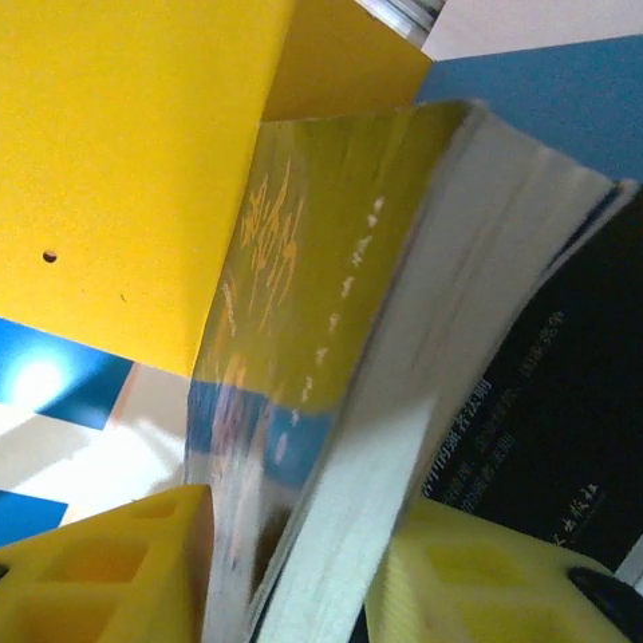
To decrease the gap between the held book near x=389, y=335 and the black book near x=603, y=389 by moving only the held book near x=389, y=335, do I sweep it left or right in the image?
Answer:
right
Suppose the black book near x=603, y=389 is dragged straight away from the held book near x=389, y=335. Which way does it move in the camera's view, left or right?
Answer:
right
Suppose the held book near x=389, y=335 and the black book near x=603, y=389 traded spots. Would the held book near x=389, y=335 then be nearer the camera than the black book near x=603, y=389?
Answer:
no
